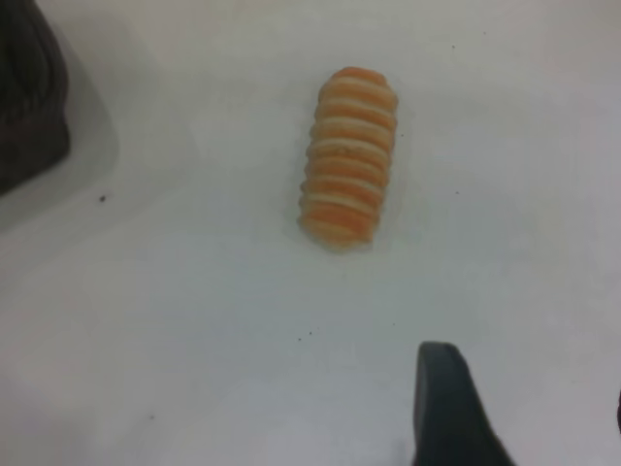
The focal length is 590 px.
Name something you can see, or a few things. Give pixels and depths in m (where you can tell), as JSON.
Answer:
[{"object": "bread", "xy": [346, 155], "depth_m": 0.423}, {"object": "basket", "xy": [29, 97]}]

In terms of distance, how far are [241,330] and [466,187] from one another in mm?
202

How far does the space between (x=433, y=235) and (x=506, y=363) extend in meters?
0.104

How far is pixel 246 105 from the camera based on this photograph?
1.613ft

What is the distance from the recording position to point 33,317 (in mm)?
431

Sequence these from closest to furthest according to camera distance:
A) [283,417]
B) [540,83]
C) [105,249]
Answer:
[283,417] → [105,249] → [540,83]

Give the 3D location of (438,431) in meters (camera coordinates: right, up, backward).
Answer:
(0.022, -0.032, -0.099)

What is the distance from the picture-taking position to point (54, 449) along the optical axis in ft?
1.300

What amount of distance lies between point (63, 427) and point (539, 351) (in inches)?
12.87

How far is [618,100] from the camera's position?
47.8 centimetres

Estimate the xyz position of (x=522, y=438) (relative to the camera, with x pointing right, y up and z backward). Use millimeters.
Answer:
(141, -130, -386)

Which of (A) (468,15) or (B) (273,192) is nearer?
(B) (273,192)

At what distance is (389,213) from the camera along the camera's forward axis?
17.73 inches

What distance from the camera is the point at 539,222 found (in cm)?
44.2

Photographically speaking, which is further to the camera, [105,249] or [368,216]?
[105,249]

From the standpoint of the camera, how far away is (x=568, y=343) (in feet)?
1.340

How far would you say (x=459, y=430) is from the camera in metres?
0.091

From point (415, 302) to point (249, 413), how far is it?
139 mm
